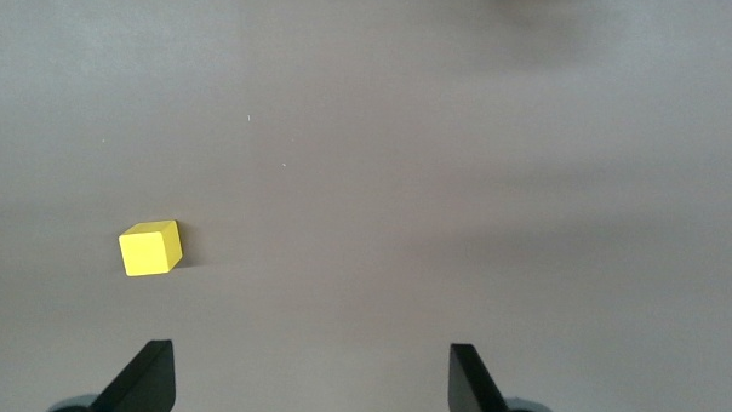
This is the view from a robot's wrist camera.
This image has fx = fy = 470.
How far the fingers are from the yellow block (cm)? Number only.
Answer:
40.9
